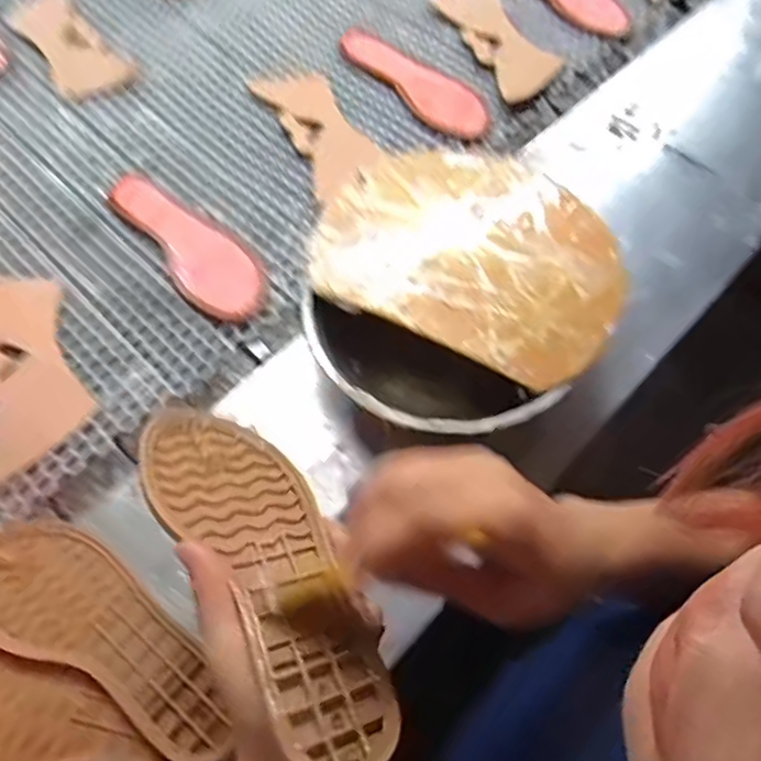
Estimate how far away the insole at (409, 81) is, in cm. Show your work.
Edges: (339, 44), (490, 126)
True span ≈ 20.2 cm
Apparent span = √((490 - 339)² + (126 - 44)²) = 172 px
Focal length ≈ 640 px
Distance = focal length × true span / apparent span = 640 × 20.2 / 172 = 75.2 cm
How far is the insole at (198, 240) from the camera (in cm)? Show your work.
Edges: (111, 190), (264, 307)
True span ≈ 18.9 cm
Apparent span = √((264 - 111)² + (307 - 190)²) = 193 px
Distance = focal length × true span / apparent span = 640 × 18.9 / 193 = 62.7 cm
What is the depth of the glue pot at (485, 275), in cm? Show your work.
Edges: (307, 297), (626, 295)
True span ≈ 26.3 cm
Apparent span = √((626 - 307)² + (297 - 295)²) = 319 px
Distance = focal length × true span / apparent span = 640 × 26.3 / 319 = 52.8 cm
